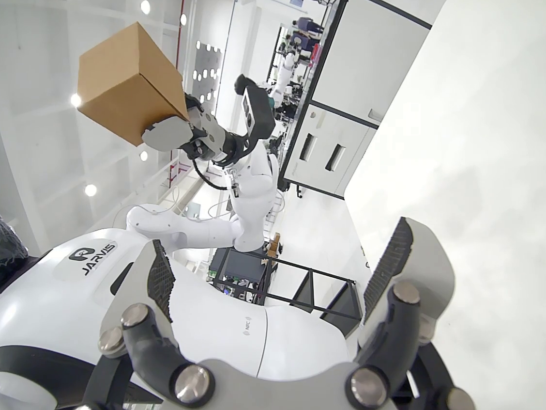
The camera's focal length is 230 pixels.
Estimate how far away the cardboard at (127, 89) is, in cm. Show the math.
Real size ~ 9.6 cm
Edges: (99, 43), (149, 125)
Size in pixels = sqrt((149 - 99)**2 + (125 - 43)**2) = 96 px
Depth = focal length * real size / size in pixels = 230 * 9.6 / 96 = 23.0 cm
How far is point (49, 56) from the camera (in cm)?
292.1
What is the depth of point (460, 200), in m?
0.349
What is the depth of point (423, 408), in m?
0.062
